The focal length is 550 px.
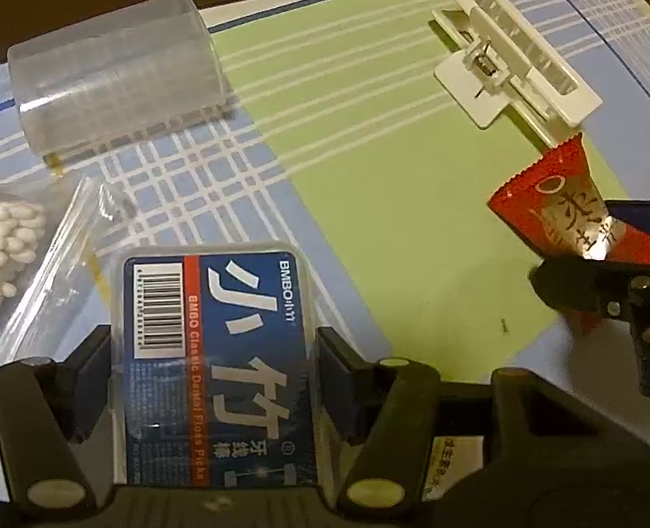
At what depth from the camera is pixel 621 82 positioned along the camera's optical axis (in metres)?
0.265

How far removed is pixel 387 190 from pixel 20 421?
0.158 meters

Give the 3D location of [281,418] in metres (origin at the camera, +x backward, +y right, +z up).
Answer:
(-0.132, -0.010, -0.038)

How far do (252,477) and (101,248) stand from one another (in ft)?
0.309

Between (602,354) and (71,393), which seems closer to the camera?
(71,393)

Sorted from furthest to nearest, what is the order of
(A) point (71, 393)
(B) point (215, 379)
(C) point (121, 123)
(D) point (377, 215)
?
(D) point (377, 215) > (C) point (121, 123) > (B) point (215, 379) > (A) point (71, 393)

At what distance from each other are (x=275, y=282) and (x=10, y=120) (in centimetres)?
12.5

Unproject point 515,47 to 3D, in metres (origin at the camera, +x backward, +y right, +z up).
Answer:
(-0.207, 0.084, 0.087)

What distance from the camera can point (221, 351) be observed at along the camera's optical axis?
13.5cm

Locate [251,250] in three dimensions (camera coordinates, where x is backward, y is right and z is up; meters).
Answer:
(-0.147, -0.020, 0.004)

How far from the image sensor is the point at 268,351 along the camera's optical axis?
0.138 meters

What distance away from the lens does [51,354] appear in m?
0.156

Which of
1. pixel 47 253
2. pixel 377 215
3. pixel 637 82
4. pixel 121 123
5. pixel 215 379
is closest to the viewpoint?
pixel 215 379

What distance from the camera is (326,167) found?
0.661ft

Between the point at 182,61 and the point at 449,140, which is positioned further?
the point at 449,140

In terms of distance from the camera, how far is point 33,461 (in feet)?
0.209

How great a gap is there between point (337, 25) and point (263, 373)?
0.166 m

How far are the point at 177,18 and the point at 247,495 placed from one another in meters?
0.167

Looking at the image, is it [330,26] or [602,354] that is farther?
[330,26]

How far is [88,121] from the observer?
0.561 feet

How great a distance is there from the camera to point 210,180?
190 millimetres

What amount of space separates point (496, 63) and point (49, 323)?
0.200m

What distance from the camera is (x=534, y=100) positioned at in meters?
0.212
